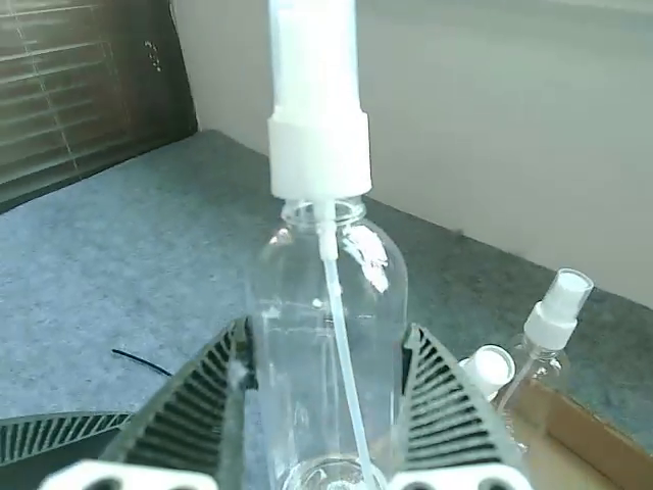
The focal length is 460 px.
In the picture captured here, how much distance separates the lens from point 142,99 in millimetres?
651

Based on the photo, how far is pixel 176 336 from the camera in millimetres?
403

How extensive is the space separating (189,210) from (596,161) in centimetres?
43.0

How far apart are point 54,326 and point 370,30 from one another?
1.339 ft

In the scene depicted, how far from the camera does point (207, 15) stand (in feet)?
1.945

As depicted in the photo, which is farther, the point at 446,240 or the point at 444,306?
the point at 446,240

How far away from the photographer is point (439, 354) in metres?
0.107

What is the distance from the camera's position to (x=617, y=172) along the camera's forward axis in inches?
14.94

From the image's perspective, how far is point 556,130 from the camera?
0.394m

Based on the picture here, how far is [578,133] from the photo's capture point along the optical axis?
384mm

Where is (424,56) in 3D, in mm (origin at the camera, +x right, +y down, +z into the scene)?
(81, -178, 435)

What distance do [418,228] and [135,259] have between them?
30.7 cm

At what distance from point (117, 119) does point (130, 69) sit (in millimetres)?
71

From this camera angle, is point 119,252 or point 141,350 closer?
point 141,350

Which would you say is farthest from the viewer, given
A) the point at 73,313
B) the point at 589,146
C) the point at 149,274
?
the point at 149,274

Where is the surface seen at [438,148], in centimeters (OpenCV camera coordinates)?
(10.3, -10.1, 47.5)

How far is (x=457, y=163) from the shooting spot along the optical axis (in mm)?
470

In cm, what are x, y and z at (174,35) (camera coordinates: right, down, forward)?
(-22.7, -29.2, 64.0)

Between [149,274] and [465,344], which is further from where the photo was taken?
[149,274]

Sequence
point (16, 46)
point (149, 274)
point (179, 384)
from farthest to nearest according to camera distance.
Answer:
point (16, 46)
point (149, 274)
point (179, 384)

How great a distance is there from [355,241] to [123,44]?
0.628 m

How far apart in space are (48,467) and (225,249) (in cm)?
33.8

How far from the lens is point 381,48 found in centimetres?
46.0
